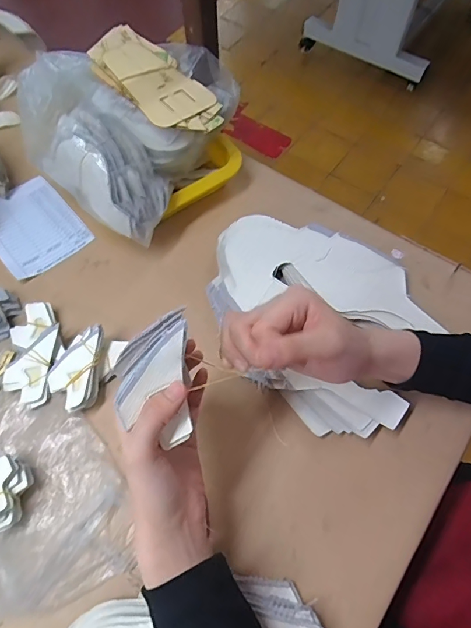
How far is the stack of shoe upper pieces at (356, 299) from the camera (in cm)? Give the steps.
Edge pixels: (229, 225), (446, 332)
True size ~ 26.5 cm
Size in pixels = sqrt((446 - 229)**2 + (332 - 225)**2) = 242 px
Focal length ~ 410 px
Depth = focal length * true size / size in pixels = 410 * 26.5 / 242 = 44.9 cm
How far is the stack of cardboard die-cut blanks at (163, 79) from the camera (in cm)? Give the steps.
Edge pixels: (102, 36), (211, 131)
True size ~ 17.1 cm
Size in pixels = sqrt((211 - 102)**2 + (131 - 36)**2) = 145 px
Depth = focal length * true size / size in pixels = 410 * 17.1 / 145 = 48.4 cm
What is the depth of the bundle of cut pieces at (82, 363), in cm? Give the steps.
Edge pixels: (114, 341), (70, 412)
True size ~ 8.6 cm
Size in pixels = sqrt((114 - 70)**2 + (412 - 341)**2) = 84 px
Depth = focal length * true size / size in pixels = 410 * 8.6 / 84 = 42.0 cm
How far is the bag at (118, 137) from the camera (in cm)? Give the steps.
Edge pixels: (16, 93), (240, 93)
True size ~ 26.9 cm
Size in pixels = 240 - 16 = 224 px
Depth = focal length * true size / size in pixels = 410 * 26.9 / 224 = 49.2 cm
